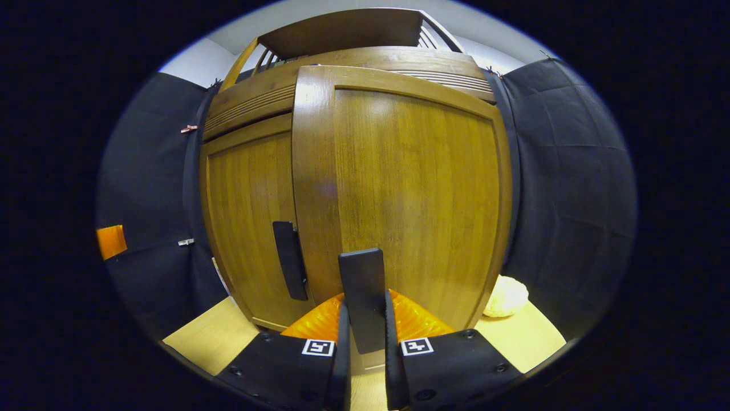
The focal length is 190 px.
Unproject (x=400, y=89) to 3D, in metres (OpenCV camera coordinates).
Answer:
(0.030, -0.122, 0.128)

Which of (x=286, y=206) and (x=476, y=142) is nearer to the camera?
(x=476, y=142)

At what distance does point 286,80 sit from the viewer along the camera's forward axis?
21.3cm

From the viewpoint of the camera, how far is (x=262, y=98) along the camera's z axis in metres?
0.22

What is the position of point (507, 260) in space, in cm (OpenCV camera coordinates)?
(89.3, 35.9, 86.6)

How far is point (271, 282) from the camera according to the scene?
28.8 cm

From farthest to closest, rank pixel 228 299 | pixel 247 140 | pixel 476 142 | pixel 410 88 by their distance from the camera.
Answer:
pixel 228 299 > pixel 247 140 > pixel 476 142 > pixel 410 88

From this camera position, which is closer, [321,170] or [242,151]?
[321,170]

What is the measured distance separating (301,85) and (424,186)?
144 mm

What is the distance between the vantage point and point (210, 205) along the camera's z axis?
0.26 meters

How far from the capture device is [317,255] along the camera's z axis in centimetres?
13.2

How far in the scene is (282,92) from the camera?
0.22 metres

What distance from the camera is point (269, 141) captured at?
0.764 feet

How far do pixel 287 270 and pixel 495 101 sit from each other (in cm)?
43.2

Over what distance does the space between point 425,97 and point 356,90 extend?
0.219 feet

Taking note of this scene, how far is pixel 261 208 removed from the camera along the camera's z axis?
25.5 centimetres

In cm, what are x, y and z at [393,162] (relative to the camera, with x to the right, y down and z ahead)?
(2.1, -4.3, 14.2)

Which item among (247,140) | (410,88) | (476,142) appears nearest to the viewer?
(410,88)

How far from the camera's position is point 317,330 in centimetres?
7.8

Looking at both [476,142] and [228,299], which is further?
[228,299]

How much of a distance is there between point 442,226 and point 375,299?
0.10 metres

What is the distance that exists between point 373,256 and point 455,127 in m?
0.16
